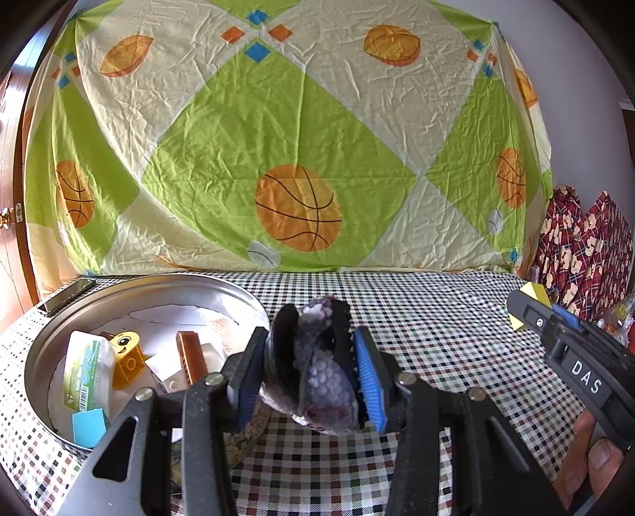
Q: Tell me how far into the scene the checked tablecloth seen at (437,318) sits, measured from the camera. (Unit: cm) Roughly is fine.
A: approx. 34 cm
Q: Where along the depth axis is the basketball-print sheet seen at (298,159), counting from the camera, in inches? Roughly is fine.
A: approx. 15 in
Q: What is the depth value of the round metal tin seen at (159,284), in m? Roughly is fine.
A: approx. 0.29 m
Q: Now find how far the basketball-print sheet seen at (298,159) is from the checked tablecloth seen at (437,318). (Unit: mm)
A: approx. 347 mm
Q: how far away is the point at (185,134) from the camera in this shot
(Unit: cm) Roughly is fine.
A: approx. 34 cm
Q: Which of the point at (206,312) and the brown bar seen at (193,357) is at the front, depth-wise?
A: the brown bar seen at (193,357)
